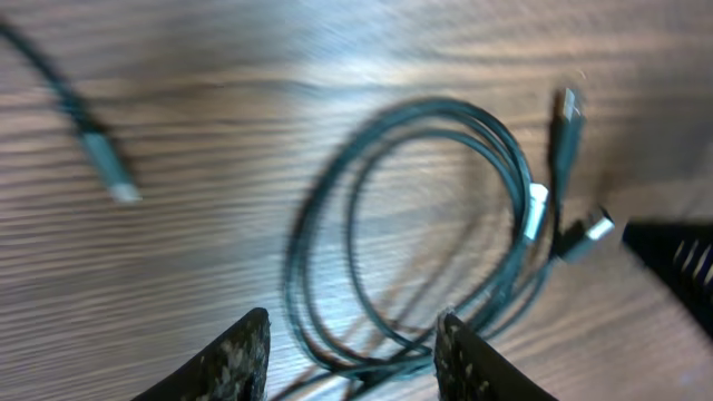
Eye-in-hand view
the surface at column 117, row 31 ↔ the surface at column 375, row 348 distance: 18.5 cm.
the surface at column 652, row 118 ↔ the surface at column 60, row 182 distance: 28.2 cm.
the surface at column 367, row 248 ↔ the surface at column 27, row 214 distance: 14.0 cm.
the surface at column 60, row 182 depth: 13.8 cm.
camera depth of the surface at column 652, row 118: 19.4 cm.
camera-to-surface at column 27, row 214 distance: 13.9 cm.
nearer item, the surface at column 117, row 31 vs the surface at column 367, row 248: The surface at column 117, row 31.
